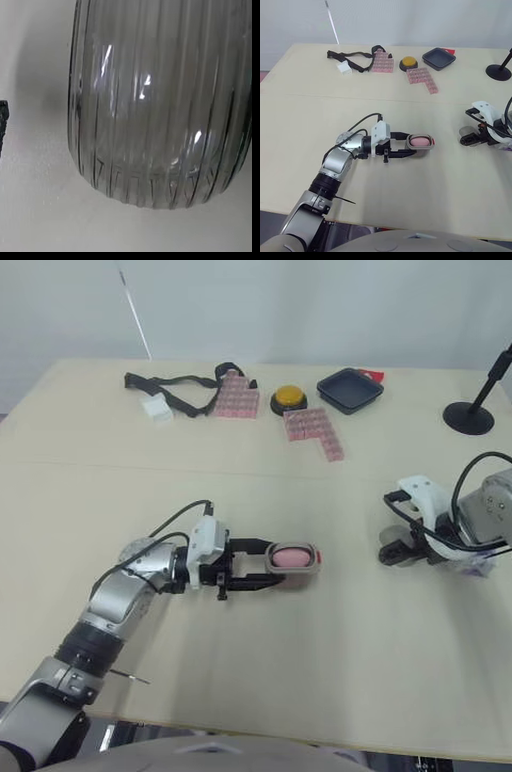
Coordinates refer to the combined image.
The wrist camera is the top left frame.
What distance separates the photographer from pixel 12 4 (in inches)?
3.84

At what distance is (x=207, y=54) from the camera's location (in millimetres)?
79

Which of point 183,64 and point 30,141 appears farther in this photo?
point 30,141

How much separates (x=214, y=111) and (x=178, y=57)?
15mm

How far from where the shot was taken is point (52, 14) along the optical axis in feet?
0.318

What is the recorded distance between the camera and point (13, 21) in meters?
0.099

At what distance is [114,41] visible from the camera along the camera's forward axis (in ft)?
0.261

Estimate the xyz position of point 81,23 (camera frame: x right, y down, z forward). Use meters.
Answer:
(-0.010, -0.023, 0.084)

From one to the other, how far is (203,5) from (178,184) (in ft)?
0.133

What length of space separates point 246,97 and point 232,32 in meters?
0.015

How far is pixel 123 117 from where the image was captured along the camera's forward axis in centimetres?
8.3

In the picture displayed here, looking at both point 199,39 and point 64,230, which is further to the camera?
point 64,230

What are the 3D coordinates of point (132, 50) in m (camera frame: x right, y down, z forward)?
(0.001, -0.016, 0.079)

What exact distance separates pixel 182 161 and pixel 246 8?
36 millimetres

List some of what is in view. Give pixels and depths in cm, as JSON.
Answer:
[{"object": "lid", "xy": [165, 46], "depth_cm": 7.7}]

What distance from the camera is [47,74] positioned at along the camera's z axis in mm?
104

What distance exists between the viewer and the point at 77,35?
85mm
